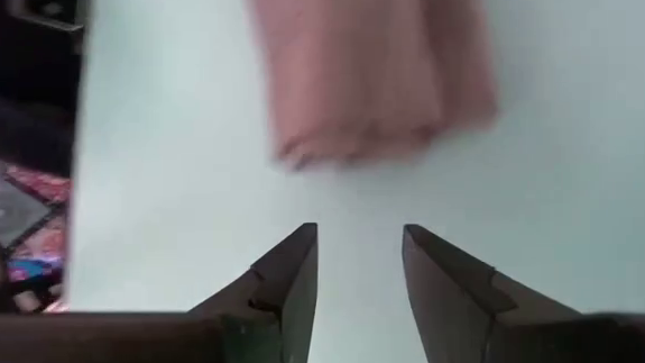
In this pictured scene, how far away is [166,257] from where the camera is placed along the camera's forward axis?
0.253 metres

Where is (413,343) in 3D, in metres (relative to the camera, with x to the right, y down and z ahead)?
(0.042, 0.074, 0.167)

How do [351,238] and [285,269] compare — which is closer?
[285,269]

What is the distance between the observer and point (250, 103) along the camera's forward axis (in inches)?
8.32

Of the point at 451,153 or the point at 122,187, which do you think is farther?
the point at 122,187

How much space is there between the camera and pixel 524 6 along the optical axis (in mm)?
141

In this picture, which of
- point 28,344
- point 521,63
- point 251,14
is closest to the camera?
point 28,344

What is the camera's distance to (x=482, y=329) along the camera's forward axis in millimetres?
61

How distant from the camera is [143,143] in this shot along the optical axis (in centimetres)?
26.2

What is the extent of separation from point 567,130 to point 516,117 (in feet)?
0.059

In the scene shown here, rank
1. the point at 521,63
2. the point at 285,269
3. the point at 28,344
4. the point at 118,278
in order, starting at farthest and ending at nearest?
1. the point at 118,278
2. the point at 521,63
3. the point at 285,269
4. the point at 28,344

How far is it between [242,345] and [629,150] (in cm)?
14.8

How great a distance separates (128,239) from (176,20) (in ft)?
0.538

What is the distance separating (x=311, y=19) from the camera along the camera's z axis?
176 millimetres

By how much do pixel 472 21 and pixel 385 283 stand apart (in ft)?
0.399

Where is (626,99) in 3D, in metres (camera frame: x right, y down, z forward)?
(0.106, -0.029, 0.126)

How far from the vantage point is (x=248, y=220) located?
0.214 meters

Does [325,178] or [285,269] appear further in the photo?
[325,178]

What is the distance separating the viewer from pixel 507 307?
0.199 ft

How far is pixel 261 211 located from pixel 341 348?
84 millimetres

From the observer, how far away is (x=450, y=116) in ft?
0.513

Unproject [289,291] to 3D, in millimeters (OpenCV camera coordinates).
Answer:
(-6, 20, 65)

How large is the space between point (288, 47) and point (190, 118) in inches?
3.58
